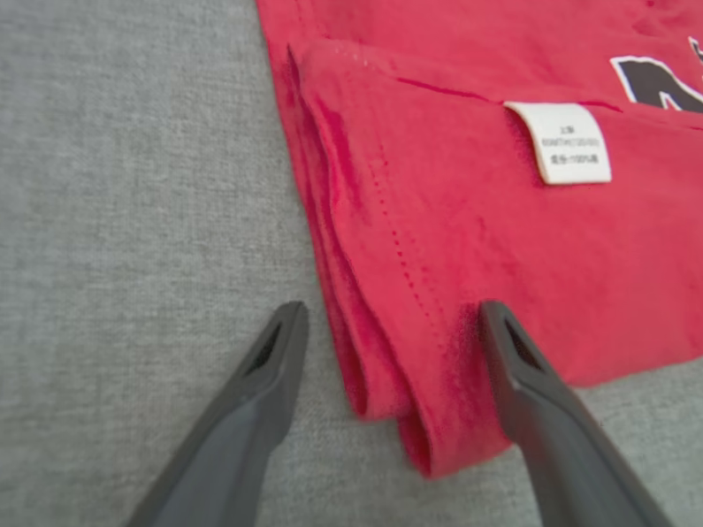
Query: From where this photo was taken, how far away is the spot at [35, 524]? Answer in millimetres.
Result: 74
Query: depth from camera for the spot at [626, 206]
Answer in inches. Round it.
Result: 5
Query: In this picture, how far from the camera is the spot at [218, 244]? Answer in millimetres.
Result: 101
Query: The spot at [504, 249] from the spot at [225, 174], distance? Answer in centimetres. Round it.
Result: 7
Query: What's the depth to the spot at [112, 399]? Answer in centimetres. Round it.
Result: 8
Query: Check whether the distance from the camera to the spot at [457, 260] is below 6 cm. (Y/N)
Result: N
